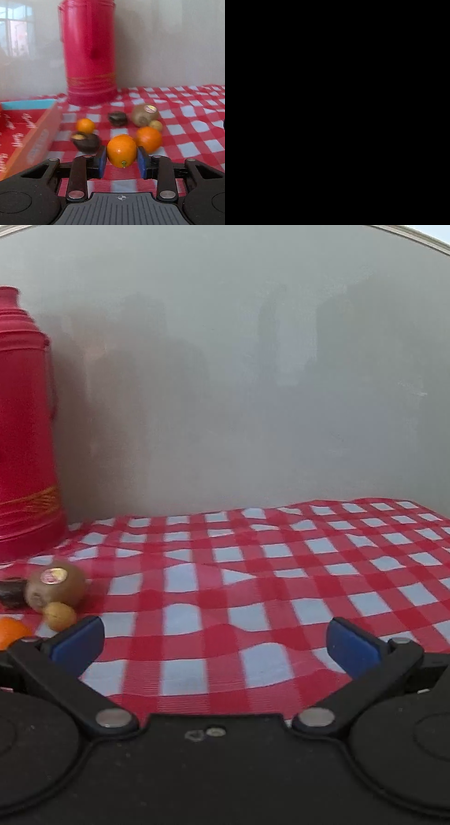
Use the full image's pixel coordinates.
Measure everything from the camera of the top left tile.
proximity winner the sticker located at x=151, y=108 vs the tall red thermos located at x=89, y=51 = the sticker
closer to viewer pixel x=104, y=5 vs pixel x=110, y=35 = pixel x=104, y=5
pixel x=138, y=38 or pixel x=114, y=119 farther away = pixel x=138, y=38
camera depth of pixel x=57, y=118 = 30.3cm
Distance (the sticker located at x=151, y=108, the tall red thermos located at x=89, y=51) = 18.8cm
